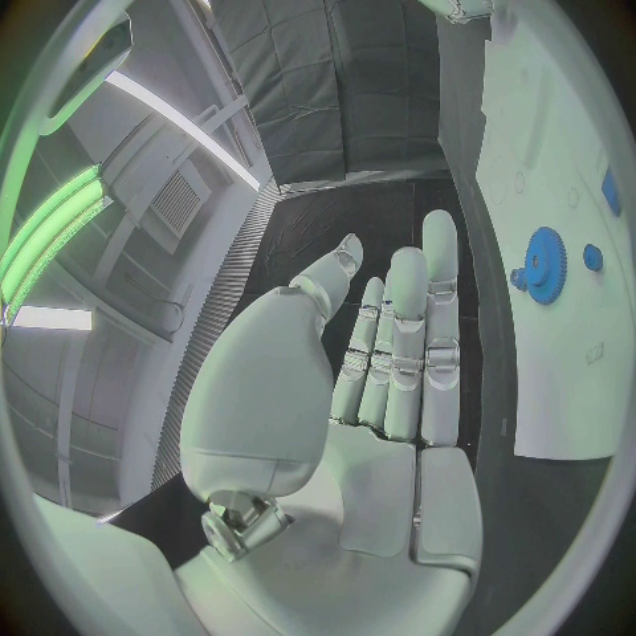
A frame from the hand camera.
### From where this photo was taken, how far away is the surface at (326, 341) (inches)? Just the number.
31.1

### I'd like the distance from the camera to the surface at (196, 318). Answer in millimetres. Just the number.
1227

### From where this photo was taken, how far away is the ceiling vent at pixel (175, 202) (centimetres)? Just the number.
134.8

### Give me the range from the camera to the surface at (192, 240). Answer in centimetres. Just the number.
163.0

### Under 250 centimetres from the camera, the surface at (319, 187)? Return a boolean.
true

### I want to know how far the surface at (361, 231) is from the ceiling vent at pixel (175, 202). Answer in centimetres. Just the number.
186.4

